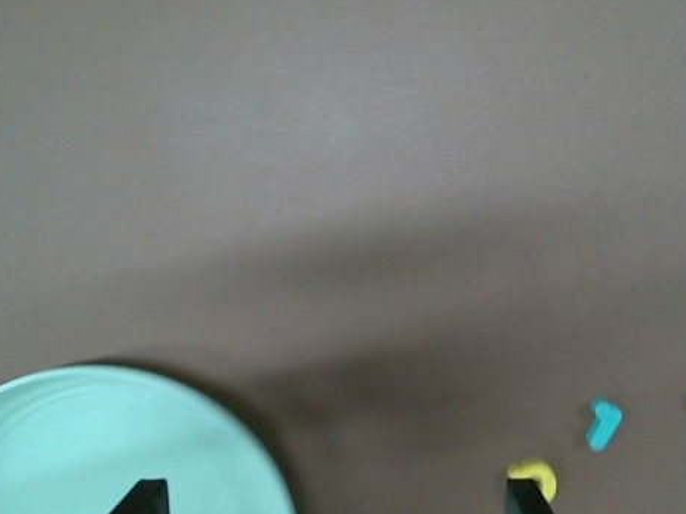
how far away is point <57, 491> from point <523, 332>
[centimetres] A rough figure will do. 26 centimetres
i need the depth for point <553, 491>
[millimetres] 311 millimetres
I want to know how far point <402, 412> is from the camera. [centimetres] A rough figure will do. 31 centimetres
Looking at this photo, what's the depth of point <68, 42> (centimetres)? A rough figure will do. 29 centimetres
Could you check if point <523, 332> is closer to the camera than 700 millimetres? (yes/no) yes
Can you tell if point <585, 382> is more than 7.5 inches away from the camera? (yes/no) yes
